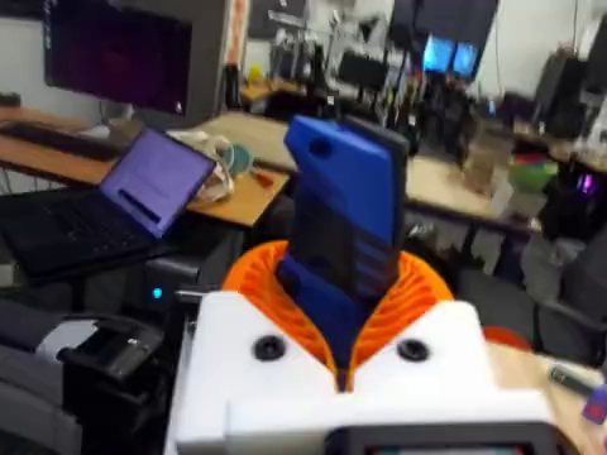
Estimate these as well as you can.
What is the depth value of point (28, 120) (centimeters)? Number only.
178.1
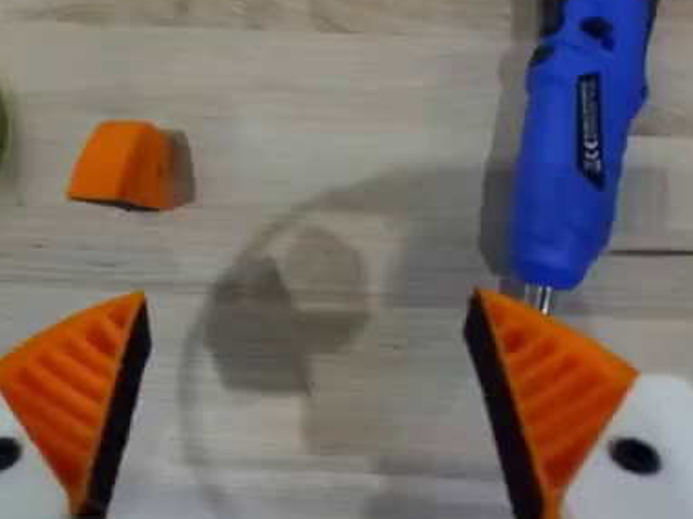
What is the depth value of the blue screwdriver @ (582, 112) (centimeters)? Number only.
30.5
